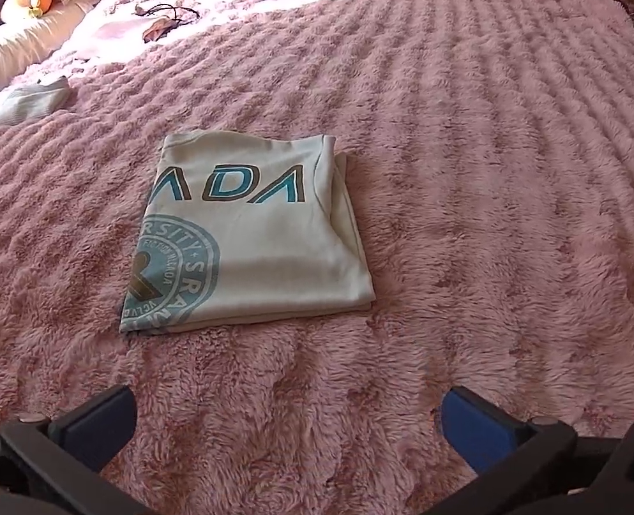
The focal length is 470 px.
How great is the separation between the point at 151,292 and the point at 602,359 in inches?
17.51

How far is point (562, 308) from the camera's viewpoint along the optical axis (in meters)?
0.416

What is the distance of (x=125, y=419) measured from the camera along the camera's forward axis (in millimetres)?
115

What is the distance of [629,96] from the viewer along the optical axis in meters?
0.767

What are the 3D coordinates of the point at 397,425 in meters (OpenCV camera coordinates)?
(0.064, 0.131, 0.354)

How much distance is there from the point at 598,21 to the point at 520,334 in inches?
53.41

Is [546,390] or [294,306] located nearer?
[546,390]

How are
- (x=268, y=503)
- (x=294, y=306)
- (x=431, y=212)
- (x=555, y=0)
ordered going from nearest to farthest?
(x=268, y=503) → (x=294, y=306) → (x=431, y=212) → (x=555, y=0)

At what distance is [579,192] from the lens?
1.807 ft

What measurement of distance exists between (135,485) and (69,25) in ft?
5.563

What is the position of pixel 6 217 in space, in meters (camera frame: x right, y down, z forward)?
(-0.464, -0.066, 0.603)

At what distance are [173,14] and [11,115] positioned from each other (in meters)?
0.762

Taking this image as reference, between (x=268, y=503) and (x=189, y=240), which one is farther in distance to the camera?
(x=189, y=240)

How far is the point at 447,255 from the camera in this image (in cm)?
48.1

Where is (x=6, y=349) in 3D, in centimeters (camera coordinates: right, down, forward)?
(-34.0, 9.8, 43.3)

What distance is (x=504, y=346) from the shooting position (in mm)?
396

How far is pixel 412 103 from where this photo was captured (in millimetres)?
749

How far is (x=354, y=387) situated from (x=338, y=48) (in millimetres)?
850

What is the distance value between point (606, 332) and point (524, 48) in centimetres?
84.6

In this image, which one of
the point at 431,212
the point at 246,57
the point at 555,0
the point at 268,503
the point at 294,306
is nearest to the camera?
the point at 268,503

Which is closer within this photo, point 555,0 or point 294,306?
point 294,306

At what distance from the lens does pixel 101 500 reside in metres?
0.060

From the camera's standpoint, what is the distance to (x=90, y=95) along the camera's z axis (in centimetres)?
93.9
